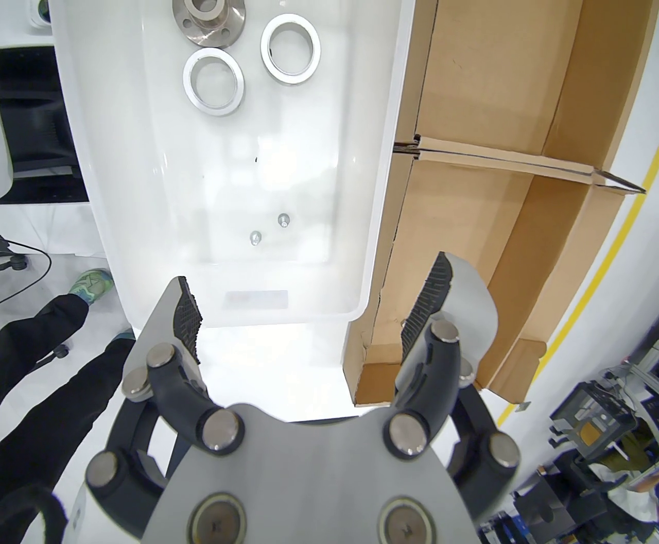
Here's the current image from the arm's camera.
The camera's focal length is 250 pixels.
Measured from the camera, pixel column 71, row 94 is 0.130 m away.
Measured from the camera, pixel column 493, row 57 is 0.226 m away.
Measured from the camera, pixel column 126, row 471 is 0.060 m away.
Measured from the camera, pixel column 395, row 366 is 0.397 m away.
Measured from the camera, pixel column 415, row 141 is 0.195 m away.
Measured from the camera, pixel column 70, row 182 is 0.499 m away.
